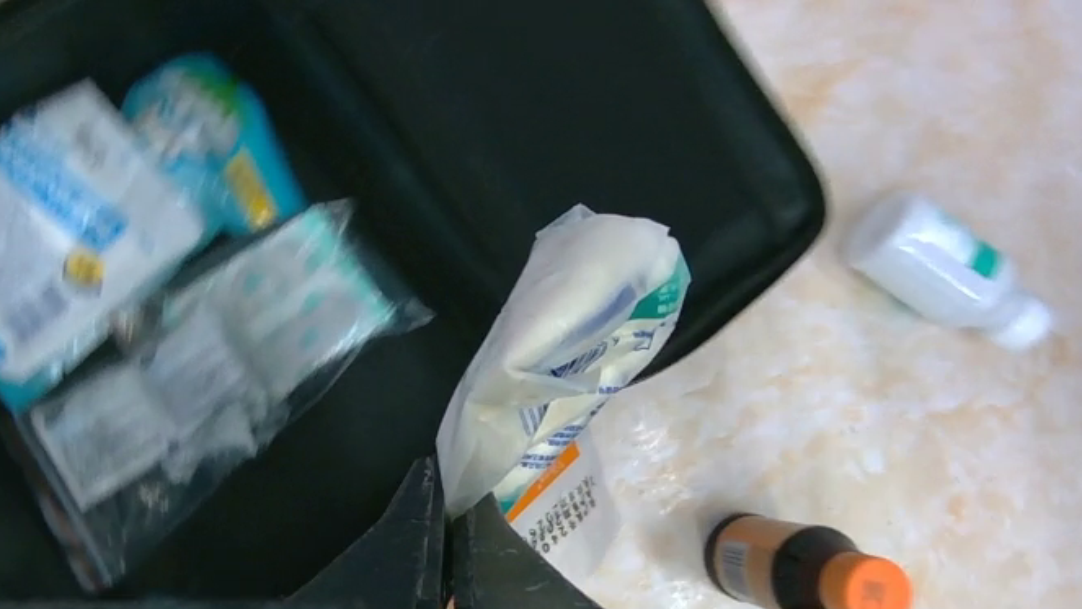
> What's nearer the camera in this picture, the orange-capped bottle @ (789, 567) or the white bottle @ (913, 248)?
orange-capped bottle
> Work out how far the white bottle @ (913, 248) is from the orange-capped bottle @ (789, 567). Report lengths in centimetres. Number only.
17.6
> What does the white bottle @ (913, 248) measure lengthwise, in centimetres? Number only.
10.8
